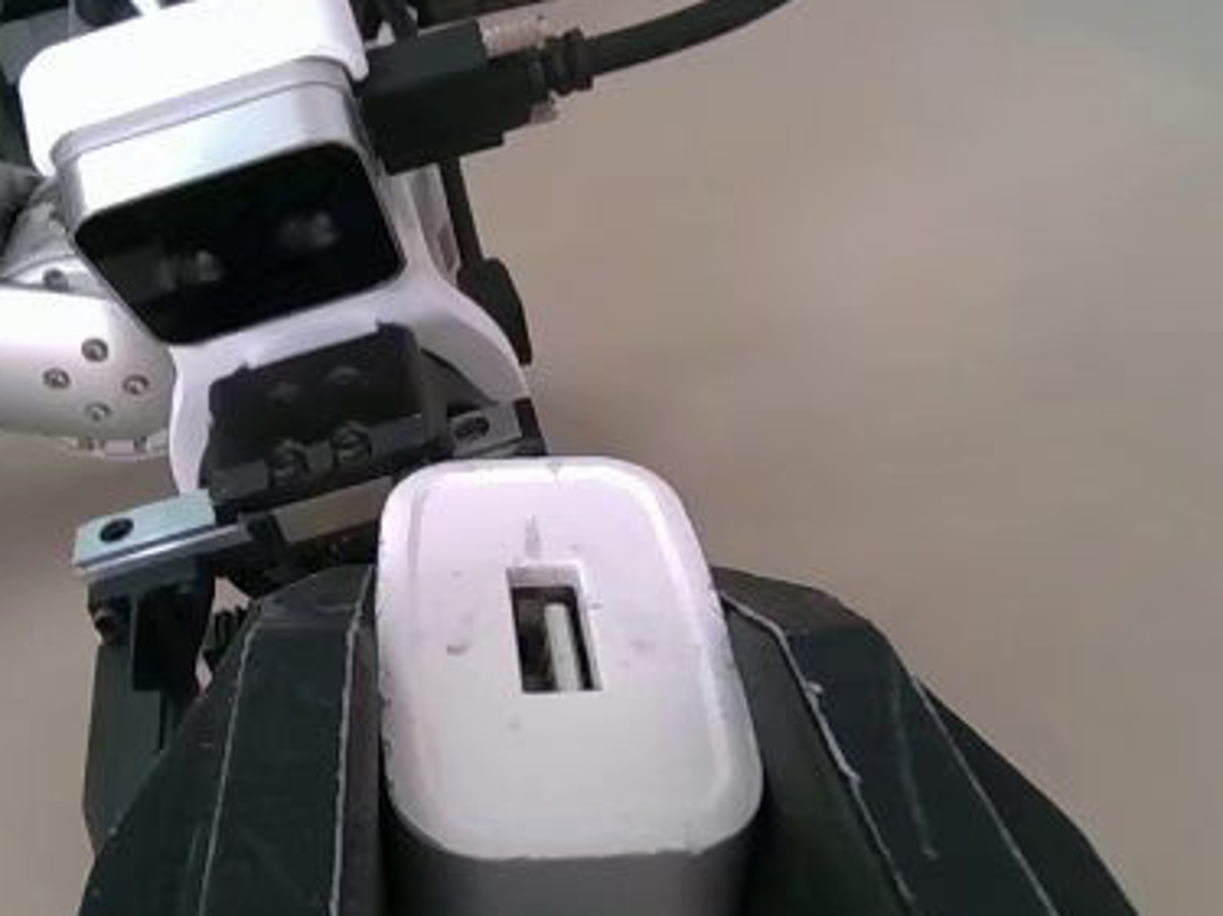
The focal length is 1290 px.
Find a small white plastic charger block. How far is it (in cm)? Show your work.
Pixel: (115, 73)
Edge pixels: (26, 116), (350, 17)
Span in the image = sqrt((350 - 26)**2 + (116 - 17)**2) = 339 px
Actual span ~ 4.6 cm
Distance = focal length * actual span / span in the image = 1290 * 4.6 / 339 = 17.5 cm
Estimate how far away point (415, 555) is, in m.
0.090
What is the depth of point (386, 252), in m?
0.185
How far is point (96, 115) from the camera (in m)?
0.168
